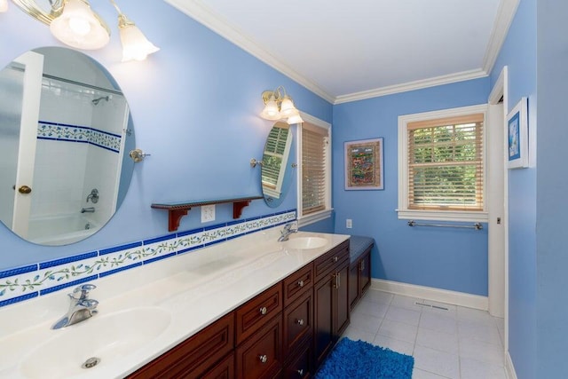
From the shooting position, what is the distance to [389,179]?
10.8 feet

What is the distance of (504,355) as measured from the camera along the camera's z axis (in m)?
2.06

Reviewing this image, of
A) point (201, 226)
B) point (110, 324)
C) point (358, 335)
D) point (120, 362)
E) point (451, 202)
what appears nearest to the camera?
point (120, 362)

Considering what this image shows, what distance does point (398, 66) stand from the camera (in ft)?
8.71

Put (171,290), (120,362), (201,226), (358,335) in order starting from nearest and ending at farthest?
1. (120,362)
2. (171,290)
3. (201,226)
4. (358,335)

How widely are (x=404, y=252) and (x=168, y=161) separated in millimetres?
2812

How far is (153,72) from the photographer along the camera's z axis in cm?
147

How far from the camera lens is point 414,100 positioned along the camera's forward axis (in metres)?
3.14

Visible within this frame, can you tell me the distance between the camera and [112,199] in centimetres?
130

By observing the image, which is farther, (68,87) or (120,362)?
(68,87)

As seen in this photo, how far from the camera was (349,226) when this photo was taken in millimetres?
3557

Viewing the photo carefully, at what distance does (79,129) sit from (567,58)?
2304 mm

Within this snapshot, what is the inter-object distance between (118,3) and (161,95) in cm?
44

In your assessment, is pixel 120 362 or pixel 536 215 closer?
pixel 120 362

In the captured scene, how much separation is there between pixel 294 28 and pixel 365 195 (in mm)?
2126

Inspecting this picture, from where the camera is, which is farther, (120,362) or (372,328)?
(372,328)

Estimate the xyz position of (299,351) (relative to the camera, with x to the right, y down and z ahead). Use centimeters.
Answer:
(10, 100, 171)

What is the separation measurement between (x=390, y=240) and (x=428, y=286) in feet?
2.04

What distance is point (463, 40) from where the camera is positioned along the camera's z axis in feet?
7.21

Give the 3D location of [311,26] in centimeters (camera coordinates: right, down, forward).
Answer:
(20, -116, 197)

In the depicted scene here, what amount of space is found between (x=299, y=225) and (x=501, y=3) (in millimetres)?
2259

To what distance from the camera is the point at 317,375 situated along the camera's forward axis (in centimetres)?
192

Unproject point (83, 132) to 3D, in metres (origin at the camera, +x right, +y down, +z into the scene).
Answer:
(-0.88, -0.25, 1.21)
